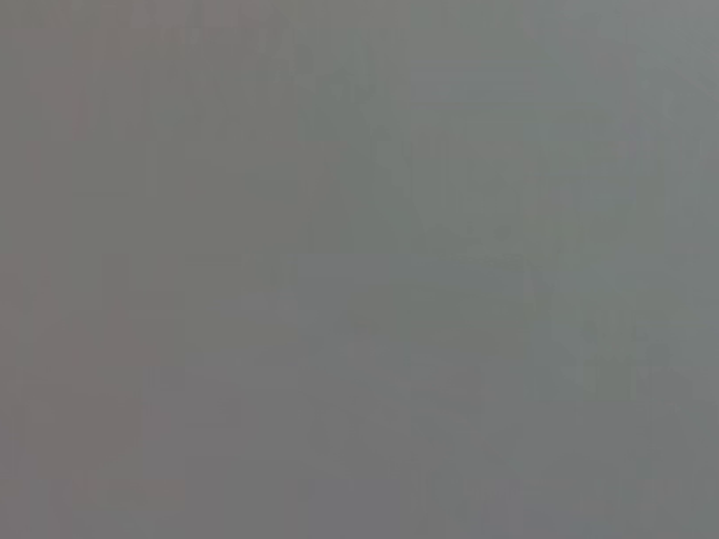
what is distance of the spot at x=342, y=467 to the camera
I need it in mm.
348
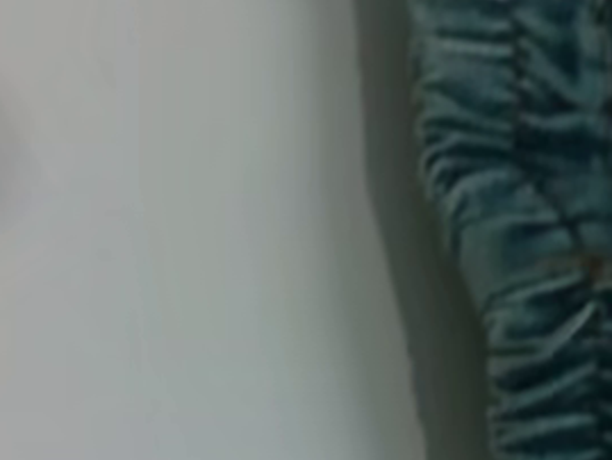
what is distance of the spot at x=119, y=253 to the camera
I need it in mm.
277
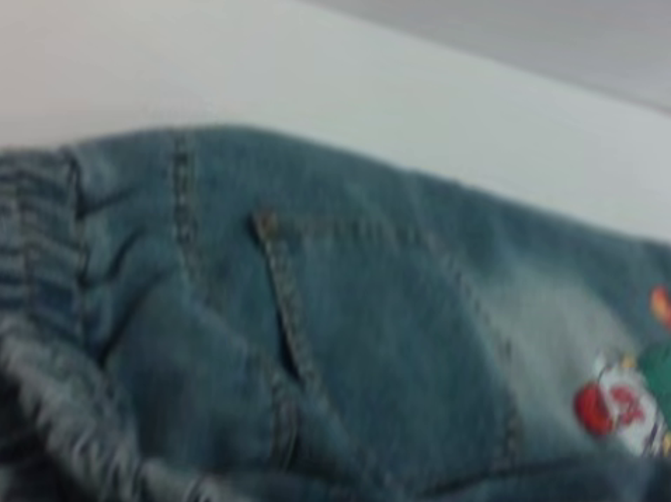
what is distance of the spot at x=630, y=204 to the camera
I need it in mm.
638
